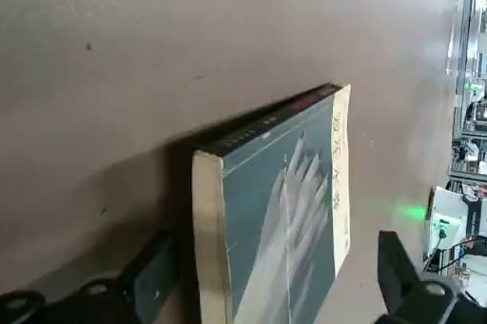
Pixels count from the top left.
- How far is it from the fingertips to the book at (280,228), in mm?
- 47 mm
